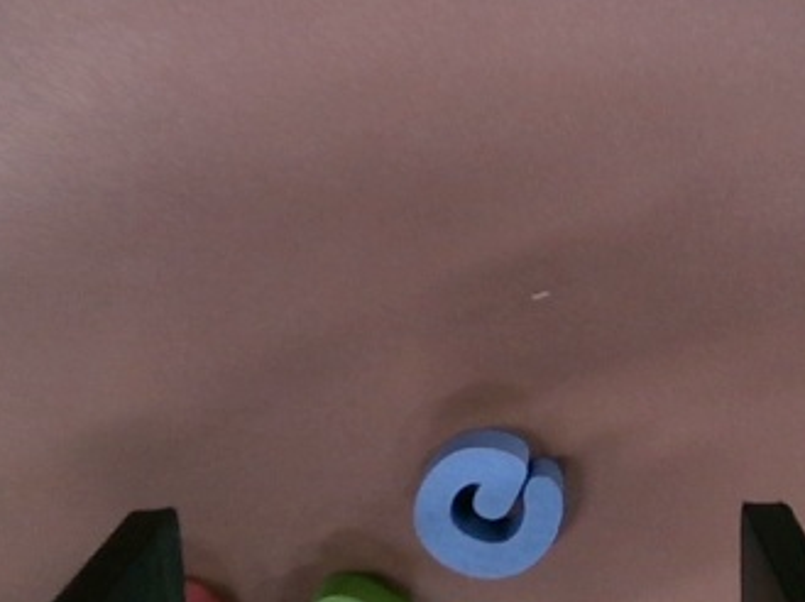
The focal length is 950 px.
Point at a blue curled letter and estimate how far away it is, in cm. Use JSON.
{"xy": [488, 505], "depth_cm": 20.4}
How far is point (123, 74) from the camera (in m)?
0.193
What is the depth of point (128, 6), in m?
0.190
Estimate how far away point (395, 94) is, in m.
0.192
